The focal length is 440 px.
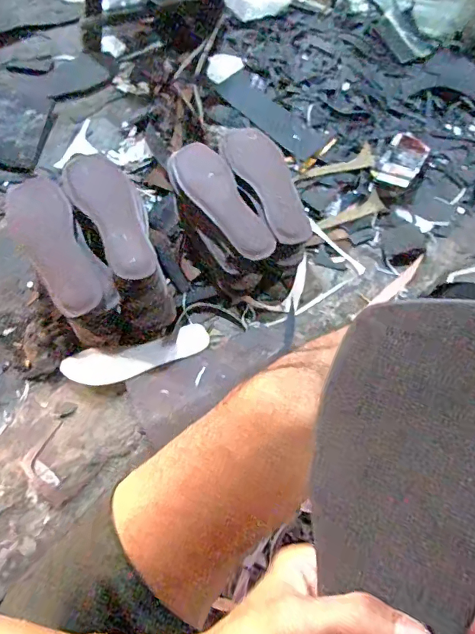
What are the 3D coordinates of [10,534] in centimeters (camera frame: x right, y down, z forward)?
(-29.4, 27.9, 57.8)

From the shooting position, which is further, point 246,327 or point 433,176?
point 433,176

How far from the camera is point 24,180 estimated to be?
0.823 metres

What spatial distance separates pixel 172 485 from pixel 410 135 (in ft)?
2.514

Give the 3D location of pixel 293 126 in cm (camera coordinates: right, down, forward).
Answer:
(10.8, -36.9, 84.2)

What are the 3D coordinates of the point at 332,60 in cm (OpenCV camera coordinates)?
(19.7, -53.1, 89.5)

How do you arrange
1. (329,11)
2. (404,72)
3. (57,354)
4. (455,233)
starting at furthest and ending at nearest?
(329,11), (404,72), (455,233), (57,354)

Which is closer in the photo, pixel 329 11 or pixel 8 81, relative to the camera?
pixel 8 81

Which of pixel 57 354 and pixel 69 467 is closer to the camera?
pixel 69 467

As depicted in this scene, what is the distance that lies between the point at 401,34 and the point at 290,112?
0.293 m

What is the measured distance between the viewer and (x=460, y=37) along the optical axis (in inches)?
34.07

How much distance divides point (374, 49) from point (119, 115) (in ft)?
1.798

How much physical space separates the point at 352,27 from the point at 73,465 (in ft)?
3.343

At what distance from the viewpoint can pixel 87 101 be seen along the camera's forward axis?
2.934ft

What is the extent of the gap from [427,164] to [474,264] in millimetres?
252

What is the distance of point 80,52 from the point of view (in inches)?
36.85

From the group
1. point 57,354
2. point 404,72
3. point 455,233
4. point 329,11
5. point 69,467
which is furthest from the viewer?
point 329,11

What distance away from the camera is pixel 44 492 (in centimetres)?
59.3

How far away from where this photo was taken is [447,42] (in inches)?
34.26

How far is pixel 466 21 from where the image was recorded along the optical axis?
0.856 metres

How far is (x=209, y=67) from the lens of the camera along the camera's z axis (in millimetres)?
886

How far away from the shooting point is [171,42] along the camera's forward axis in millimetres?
932

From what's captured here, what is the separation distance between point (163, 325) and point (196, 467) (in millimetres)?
403
